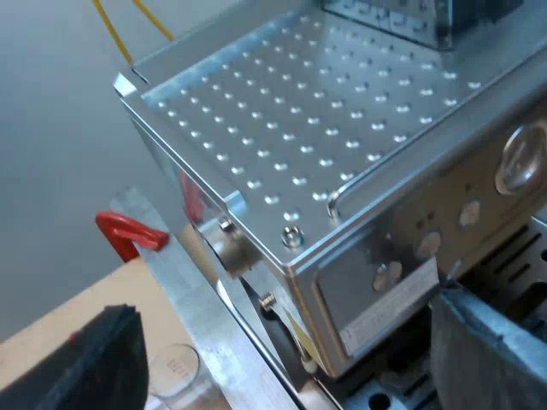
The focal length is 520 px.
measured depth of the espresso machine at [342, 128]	0.288 metres
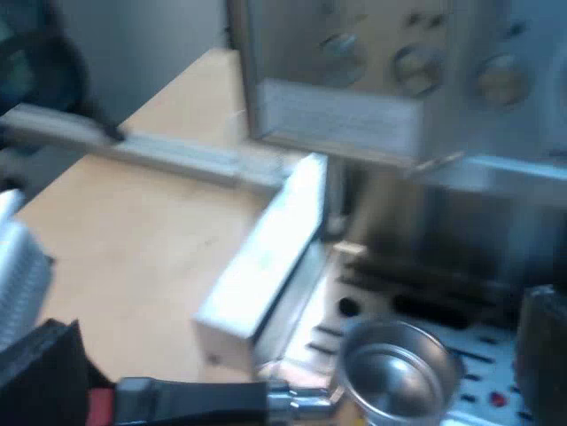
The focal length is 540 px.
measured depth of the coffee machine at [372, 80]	0.213 metres
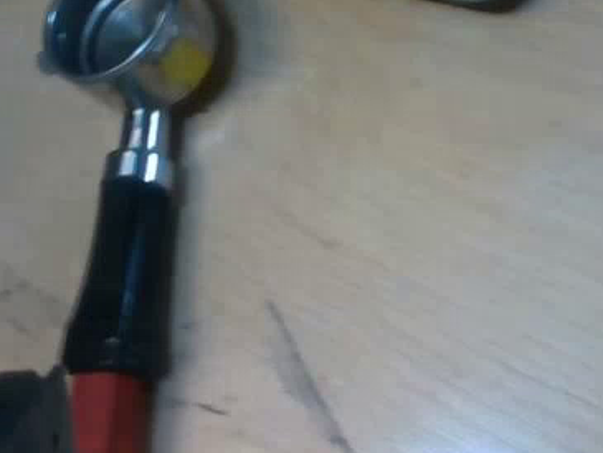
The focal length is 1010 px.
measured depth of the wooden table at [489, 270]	0.339 metres
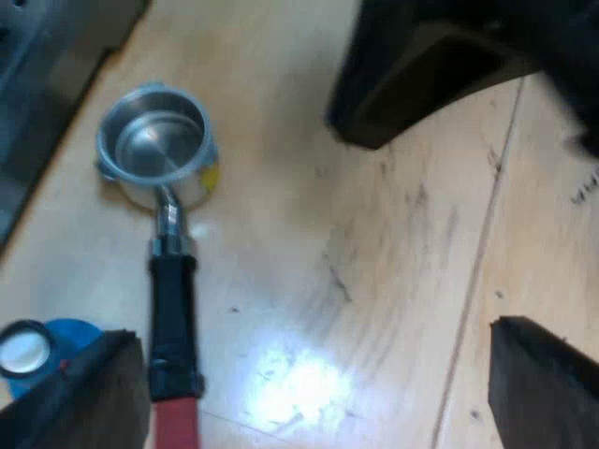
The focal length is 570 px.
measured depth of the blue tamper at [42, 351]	0.223 metres
